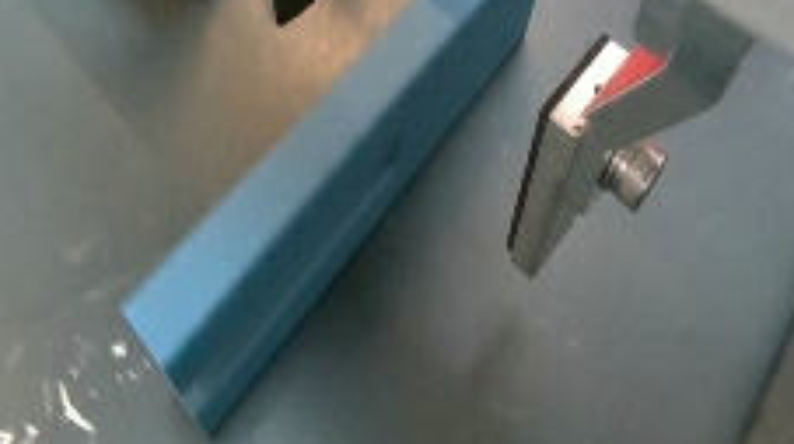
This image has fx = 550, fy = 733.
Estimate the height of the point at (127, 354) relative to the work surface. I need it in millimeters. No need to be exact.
About 0 millimeters.
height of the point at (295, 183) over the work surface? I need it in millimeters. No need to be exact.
About 40 millimeters.
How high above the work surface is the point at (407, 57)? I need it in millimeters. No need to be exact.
About 40 millimeters.
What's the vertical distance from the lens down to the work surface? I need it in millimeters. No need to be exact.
About 143 millimeters.
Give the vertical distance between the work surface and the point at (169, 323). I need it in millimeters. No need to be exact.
About 40 millimeters.
